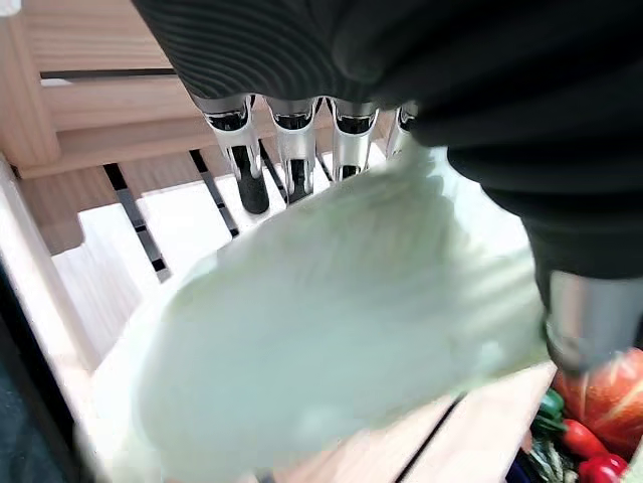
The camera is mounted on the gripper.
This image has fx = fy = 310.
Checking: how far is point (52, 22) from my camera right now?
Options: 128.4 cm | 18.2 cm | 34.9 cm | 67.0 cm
18.2 cm
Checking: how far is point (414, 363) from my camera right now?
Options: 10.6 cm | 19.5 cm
10.6 cm
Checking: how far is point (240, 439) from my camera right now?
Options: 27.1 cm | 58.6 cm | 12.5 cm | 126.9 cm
12.5 cm
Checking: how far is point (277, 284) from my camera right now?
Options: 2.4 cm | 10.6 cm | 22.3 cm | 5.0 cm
10.6 cm
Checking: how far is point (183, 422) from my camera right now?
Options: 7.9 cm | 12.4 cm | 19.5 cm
12.4 cm
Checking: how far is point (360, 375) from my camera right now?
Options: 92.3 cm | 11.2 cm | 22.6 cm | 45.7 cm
11.2 cm
